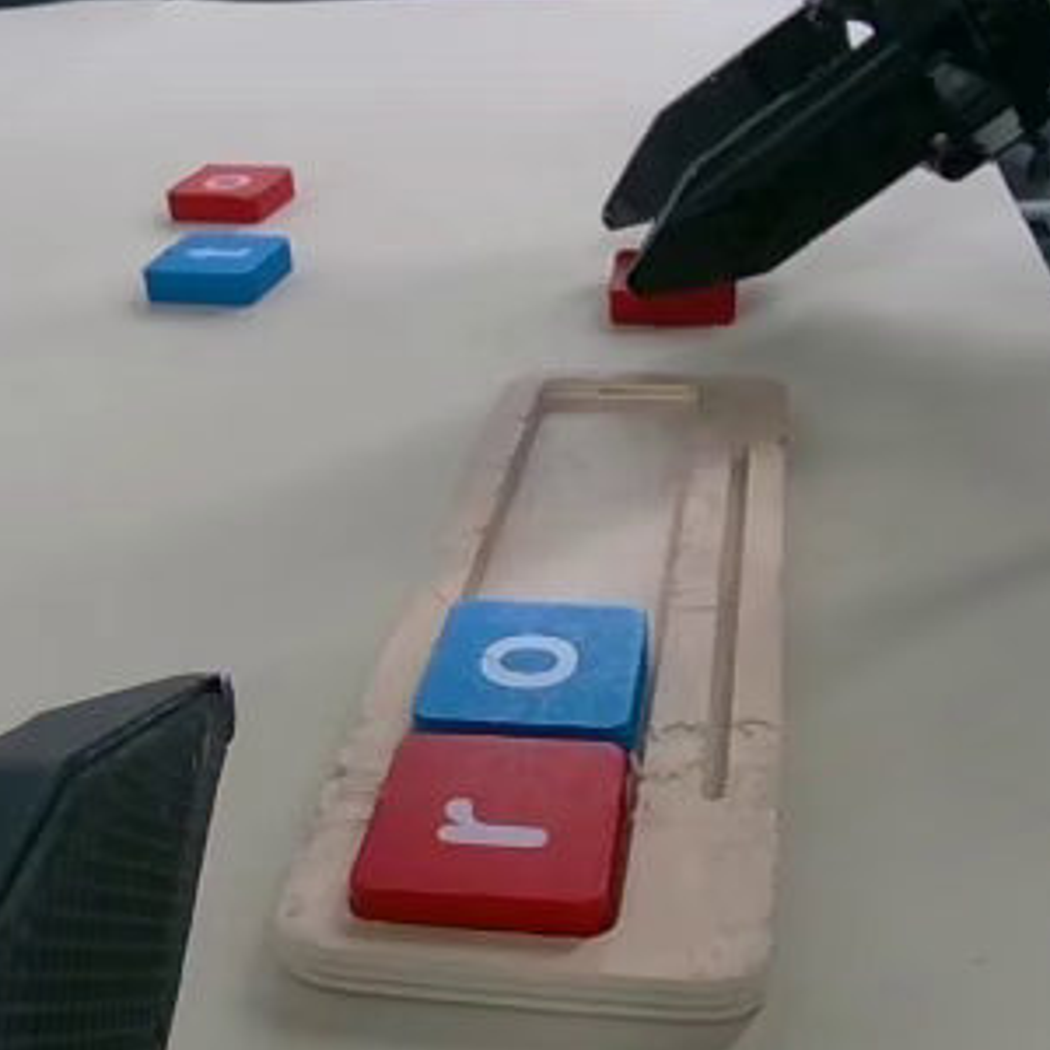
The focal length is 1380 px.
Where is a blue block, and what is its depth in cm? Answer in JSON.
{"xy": [516, 670], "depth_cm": 19.1}
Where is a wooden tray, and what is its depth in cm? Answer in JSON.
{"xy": [617, 488], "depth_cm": 25.2}
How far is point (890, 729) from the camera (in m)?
0.20
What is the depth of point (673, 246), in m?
0.29
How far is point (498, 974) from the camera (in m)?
0.15
